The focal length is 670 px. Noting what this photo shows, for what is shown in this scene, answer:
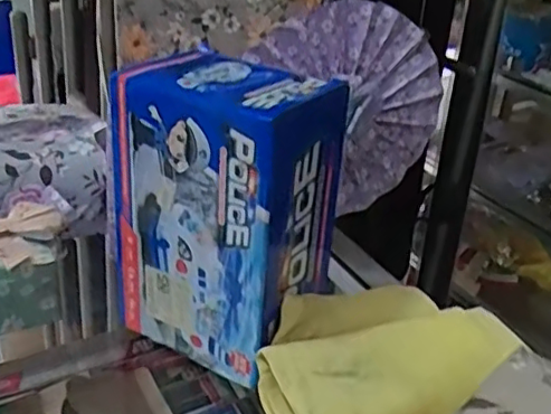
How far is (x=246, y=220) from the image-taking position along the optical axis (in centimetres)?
38.5

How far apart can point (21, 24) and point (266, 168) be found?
2.631ft

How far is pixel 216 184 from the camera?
1.277 feet

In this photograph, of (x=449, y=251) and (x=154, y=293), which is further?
(x=449, y=251)

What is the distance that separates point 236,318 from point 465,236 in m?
1.19

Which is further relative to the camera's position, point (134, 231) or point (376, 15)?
point (376, 15)

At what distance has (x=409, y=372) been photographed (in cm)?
40.4

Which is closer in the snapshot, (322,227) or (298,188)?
(298,188)

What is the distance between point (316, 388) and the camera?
39.6 centimetres

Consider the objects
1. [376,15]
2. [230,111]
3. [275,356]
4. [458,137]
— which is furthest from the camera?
[458,137]

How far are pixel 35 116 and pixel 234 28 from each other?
18.6 cm

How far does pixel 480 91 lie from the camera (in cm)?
103.4

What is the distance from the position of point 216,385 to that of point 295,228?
0.35m

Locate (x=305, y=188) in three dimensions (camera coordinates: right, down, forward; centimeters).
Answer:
(1.8, -1.1, 41.1)

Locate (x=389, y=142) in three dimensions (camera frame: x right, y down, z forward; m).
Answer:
(0.097, -0.054, 0.569)

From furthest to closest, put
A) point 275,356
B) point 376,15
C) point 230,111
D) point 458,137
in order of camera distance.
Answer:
point 458,137 → point 376,15 → point 275,356 → point 230,111

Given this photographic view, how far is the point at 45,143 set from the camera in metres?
0.56

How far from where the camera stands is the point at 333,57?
52.4cm

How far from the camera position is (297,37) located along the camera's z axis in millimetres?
501

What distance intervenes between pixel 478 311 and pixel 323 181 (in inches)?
6.02

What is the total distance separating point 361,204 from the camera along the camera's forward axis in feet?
1.91

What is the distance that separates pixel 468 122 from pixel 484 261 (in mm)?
550

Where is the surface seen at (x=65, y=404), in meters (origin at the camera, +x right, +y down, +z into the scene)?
(-0.199, 0.187, 0.636)
